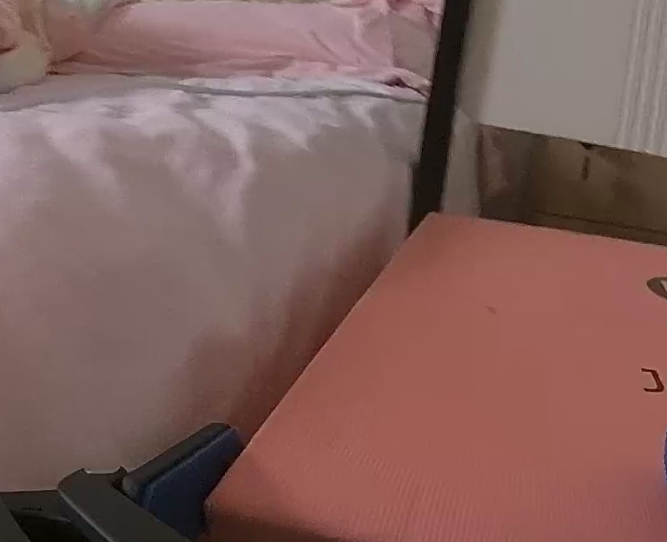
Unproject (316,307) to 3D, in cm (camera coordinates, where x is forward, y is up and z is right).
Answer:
(27.1, -1.5, -0.7)

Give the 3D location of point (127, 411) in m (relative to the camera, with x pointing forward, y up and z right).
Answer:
(0.156, -0.034, -0.053)

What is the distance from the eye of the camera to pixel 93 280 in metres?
0.174

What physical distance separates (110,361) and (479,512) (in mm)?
98

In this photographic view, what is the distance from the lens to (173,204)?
24.1 centimetres

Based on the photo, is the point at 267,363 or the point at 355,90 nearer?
the point at 267,363

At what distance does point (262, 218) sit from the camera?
0.265m

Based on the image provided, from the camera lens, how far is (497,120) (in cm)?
47.5

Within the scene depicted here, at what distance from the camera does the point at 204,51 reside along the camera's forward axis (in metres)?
0.926

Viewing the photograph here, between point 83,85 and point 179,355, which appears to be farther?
point 83,85

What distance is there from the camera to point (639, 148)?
1.473 feet

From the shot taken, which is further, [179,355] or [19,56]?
[19,56]

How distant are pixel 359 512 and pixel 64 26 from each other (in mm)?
952

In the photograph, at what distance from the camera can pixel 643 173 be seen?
2.807 ft

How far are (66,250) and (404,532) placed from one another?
0.122 meters

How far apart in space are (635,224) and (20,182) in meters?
0.871

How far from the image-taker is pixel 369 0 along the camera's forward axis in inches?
43.65

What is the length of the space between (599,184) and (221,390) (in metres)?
0.805

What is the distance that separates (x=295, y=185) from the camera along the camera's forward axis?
313mm

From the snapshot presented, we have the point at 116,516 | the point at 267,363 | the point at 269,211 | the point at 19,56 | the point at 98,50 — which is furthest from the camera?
the point at 98,50

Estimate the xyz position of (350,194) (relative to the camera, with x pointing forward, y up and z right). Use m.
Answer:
(0.368, 0.043, 0.009)

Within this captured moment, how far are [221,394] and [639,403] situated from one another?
0.391 feet

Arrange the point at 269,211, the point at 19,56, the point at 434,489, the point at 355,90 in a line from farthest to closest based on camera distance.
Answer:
the point at 19,56 → the point at 355,90 → the point at 269,211 → the point at 434,489
